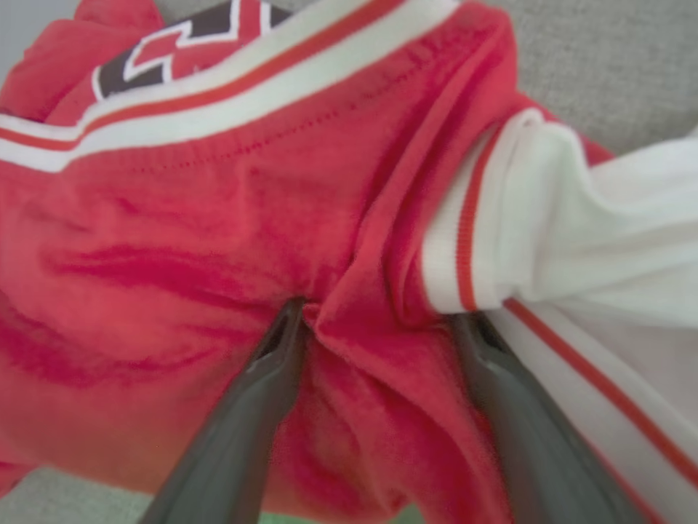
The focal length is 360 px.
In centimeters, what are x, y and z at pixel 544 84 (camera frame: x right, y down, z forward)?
(5.3, -4.9, 9.2)

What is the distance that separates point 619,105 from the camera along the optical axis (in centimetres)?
8.6

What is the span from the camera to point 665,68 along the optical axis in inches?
3.33

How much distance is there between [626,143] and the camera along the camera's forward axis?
0.08 metres

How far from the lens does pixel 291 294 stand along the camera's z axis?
0.322ft

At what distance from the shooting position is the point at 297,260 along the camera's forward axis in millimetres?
93

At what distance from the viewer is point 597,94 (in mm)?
88

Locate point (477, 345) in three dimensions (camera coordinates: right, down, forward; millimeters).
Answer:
(30, 19, 81)

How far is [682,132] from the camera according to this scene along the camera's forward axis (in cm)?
8.1

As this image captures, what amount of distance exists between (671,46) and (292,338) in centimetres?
12.8

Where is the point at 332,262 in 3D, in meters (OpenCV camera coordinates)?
(-0.004, 0.000, 0.091)

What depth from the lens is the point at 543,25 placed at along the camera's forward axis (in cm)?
9.5

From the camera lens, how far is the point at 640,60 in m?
0.09
